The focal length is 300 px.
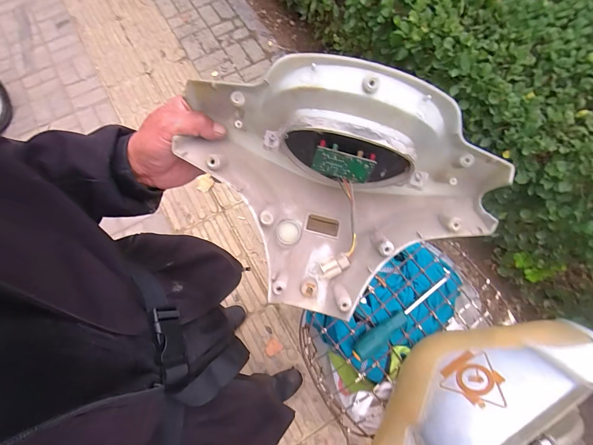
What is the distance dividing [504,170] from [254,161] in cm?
27.0

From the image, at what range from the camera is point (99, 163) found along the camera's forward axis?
0.326 meters

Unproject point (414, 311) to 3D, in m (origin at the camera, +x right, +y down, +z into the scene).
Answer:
(0.186, 0.141, 0.473)

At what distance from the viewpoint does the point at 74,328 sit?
22.2 cm

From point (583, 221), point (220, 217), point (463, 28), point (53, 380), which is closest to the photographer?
point (53, 380)

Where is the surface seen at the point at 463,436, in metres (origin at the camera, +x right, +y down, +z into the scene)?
(0.179, 0.230, 0.316)

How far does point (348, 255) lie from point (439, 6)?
113.0 centimetres

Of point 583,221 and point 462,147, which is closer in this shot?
point 462,147

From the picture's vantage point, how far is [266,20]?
81.32 inches

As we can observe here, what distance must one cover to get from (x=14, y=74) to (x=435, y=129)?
2.569 meters

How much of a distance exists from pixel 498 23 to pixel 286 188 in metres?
1.120

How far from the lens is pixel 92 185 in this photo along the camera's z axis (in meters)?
0.327

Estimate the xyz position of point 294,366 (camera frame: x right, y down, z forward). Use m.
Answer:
(-0.007, 0.597, 1.234)

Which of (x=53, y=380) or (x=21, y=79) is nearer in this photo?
(x=53, y=380)

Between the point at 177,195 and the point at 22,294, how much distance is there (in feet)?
4.729

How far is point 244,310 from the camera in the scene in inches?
52.31

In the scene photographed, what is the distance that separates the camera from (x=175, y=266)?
0.422 meters

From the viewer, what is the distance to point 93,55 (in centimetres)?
203.4

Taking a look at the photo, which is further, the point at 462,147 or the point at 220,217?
the point at 220,217

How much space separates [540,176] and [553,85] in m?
0.279

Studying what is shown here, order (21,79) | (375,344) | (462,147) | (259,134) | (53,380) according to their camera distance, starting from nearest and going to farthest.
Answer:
1. (53,380)
2. (462,147)
3. (259,134)
4. (375,344)
5. (21,79)

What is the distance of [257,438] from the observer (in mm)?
423

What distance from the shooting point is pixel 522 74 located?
928 mm
